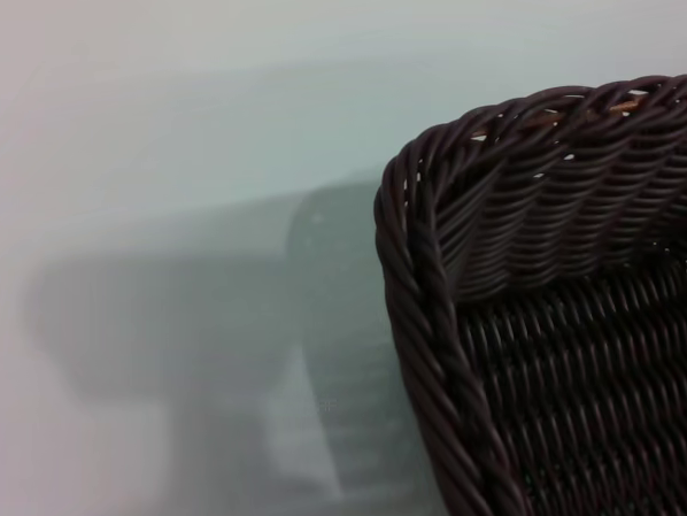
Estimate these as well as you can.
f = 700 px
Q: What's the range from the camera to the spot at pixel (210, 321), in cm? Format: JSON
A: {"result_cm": 27.4}
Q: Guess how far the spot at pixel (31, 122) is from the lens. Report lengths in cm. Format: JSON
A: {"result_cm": 29.6}
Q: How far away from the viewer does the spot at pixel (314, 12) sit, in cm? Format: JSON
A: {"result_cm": 35.3}
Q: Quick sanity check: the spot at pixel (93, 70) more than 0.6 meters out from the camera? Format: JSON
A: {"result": false}
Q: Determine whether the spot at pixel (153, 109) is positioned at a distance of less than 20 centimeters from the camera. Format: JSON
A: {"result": false}
